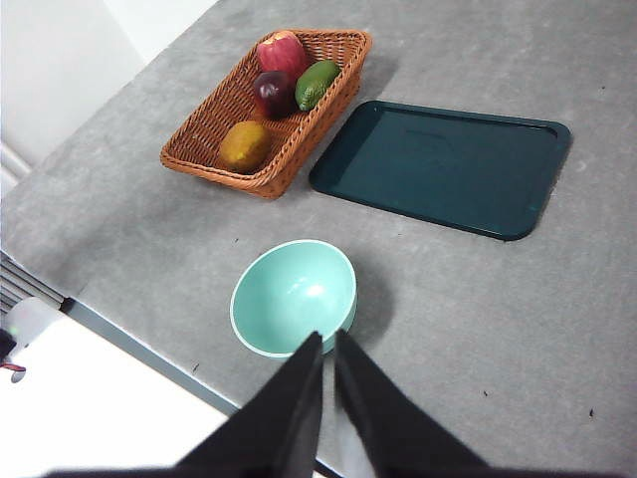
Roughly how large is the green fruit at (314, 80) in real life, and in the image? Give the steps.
Real span ~ 7.1 cm
Opposite edges: (297, 103), (330, 61)
Apparent span = sqrt((330 - 297)**2 + (103 - 61)**2) = 53 px
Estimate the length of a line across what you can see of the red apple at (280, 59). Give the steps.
Real span ~ 6.3 cm
Opposite edges: (265, 71), (302, 45)
Apparent span = sqrt((302 - 265)**2 + (71 - 45)**2) = 45 px
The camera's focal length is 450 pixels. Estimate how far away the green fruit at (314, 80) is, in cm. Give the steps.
Depth = focal length * real span / apparent span = 450 * 7.1 / 53 = 60.3 cm
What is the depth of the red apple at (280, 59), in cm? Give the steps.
Depth = focal length * real span / apparent span = 450 * 6.3 / 45 = 63.0 cm
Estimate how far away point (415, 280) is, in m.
0.438
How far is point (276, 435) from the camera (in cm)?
7.4
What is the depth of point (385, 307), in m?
0.429
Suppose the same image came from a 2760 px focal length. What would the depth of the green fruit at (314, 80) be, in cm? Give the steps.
Depth = focal length * real span / apparent span = 2760 * 7.1 / 53 = 369.7 cm
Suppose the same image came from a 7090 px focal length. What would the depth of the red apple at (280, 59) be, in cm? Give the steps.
Depth = focal length * real span / apparent span = 7090 * 6.3 / 45 = 992.6 cm
